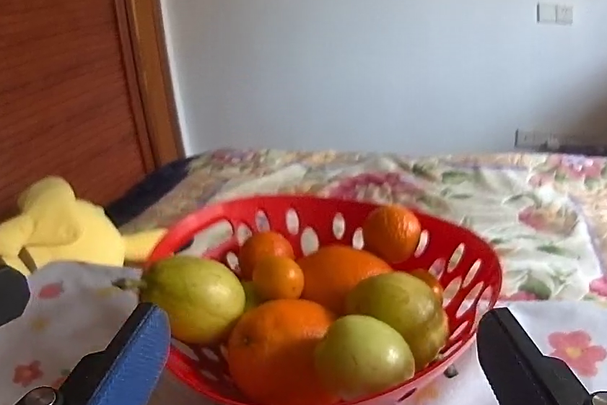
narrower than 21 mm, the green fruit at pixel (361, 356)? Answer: No.
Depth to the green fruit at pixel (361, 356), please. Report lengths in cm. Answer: 20.9 cm, roughly.
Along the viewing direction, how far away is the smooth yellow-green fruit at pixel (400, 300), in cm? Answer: Approximately 25.3 cm.
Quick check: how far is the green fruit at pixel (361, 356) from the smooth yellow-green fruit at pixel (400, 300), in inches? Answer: The distance is about 2.2 in.
